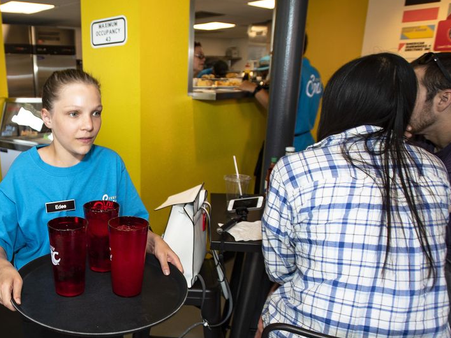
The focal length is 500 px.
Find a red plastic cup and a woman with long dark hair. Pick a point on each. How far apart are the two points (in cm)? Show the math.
Red plastic cup: at (68, 254), depth ≈ 97.8 cm
Woman with long dark hair: at (359, 234), depth ≈ 106.1 cm
Difference in the image plane ≈ 59.8 cm
Depth difference = 106.1 - 97.8 = 8.3 cm
Straight-line distance = sqrt(difference in the image plane^2 + depth difference^2) = sqrt(59.8^2 + 8.3^2) = 60.4 cm
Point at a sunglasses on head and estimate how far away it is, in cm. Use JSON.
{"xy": [441, 67], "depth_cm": 151.7}
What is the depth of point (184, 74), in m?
2.67
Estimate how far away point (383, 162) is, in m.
1.09
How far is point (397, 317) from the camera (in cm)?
107.7
